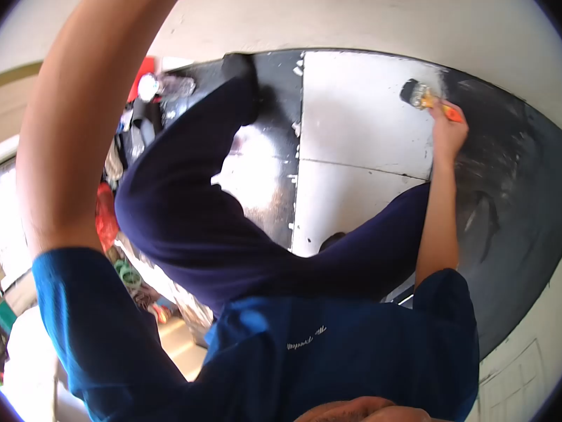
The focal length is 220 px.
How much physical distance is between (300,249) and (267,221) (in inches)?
6.09

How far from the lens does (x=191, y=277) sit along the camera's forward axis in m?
0.310

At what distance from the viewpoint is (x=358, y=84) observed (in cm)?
47.8

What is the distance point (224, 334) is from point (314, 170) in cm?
49.5

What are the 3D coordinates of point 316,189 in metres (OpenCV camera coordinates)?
(0.109, -0.065, 0.645)

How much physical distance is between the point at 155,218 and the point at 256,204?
1.682 ft

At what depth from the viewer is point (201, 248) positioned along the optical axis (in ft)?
0.955

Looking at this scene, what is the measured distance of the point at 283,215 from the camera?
717mm

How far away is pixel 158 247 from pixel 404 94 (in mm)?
575

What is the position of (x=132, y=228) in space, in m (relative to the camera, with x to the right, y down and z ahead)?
(-0.181, 0.023, 0.218)

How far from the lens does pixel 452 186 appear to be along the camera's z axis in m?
0.284

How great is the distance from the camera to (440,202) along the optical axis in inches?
11.71

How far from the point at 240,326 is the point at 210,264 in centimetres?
10.8

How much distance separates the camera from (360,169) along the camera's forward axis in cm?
58.2

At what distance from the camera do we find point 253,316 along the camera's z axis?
29.1cm

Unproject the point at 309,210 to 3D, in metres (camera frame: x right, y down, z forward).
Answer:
(0.091, -0.002, 0.687)

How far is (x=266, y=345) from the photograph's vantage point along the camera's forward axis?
8.13 inches

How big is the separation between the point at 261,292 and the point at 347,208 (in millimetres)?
418
